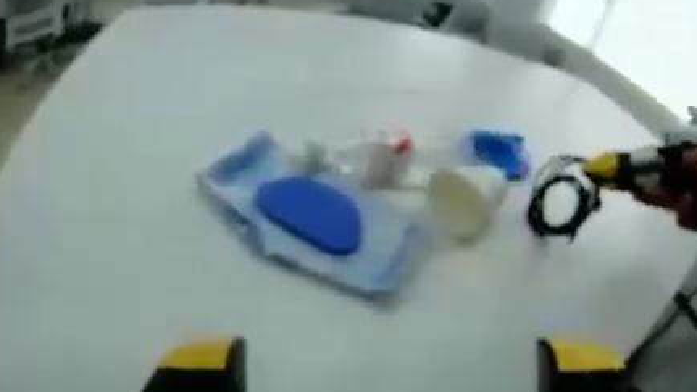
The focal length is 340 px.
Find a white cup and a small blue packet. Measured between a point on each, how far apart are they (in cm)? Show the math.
White cup: pixel (465, 204), depth ≈ 34.0 cm
Small blue packet: pixel (500, 152), depth ≈ 49.5 cm
Offset in the image plane ≈ 12.0 cm
Depth offset = 49.5 - 34.0 = 15.5 cm
Distance = √(offset in the image plane² + depth offset²) = √(12.0² + 15.5²) = 19.6 cm
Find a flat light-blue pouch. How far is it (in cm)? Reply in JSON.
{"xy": [381, 258], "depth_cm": 29.5}
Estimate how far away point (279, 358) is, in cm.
20.8
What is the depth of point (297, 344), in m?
0.22
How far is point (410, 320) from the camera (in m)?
0.27
